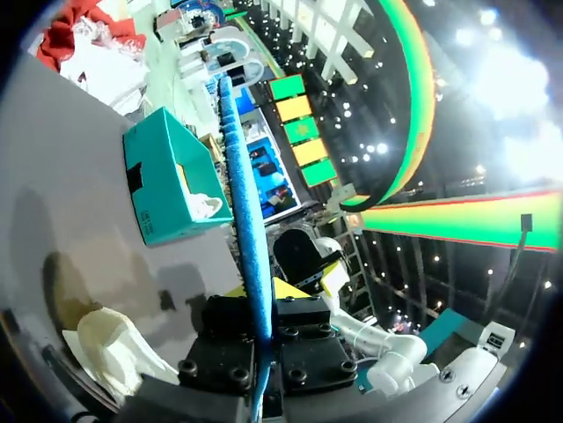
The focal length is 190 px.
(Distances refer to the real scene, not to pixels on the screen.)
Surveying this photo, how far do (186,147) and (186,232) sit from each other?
32.9cm

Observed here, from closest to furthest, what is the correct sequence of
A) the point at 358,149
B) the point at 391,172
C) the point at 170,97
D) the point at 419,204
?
the point at 170,97 → the point at 419,204 → the point at 391,172 → the point at 358,149

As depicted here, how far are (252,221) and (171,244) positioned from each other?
476 mm

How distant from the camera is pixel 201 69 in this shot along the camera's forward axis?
4.03 metres

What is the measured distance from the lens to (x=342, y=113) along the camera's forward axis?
6.17 metres

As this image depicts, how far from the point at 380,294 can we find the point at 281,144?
7.95 metres

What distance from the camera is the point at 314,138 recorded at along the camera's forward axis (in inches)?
303.56

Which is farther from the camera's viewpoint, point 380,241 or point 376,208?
point 380,241

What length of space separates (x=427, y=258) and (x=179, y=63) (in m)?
9.98

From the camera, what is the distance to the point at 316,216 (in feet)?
8.36

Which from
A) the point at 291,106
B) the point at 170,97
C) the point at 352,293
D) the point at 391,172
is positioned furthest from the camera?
the point at 291,106

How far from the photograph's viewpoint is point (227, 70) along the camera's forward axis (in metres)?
4.79

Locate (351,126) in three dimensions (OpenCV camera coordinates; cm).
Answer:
(291.7, -313.1, 607.3)

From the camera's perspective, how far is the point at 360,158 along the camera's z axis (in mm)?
6313

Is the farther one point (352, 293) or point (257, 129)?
point (257, 129)

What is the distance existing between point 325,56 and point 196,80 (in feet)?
15.95

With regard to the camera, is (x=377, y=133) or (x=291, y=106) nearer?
(x=377, y=133)

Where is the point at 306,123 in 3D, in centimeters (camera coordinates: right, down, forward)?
(145.8, -383.3, 760.9)

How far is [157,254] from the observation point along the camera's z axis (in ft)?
1.21

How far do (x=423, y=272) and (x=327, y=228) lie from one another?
5384mm

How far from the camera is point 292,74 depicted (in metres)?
6.97

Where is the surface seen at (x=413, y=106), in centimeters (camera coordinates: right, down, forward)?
(305.1, -225.4, 270.7)

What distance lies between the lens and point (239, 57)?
4.67 m
